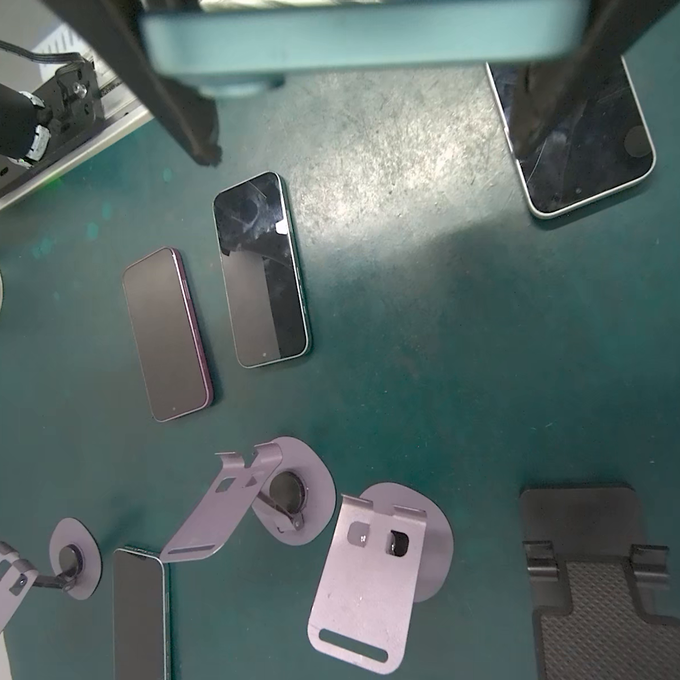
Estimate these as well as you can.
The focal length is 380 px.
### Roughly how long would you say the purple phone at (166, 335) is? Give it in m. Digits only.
0.147

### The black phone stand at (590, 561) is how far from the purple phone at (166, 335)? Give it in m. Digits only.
0.369

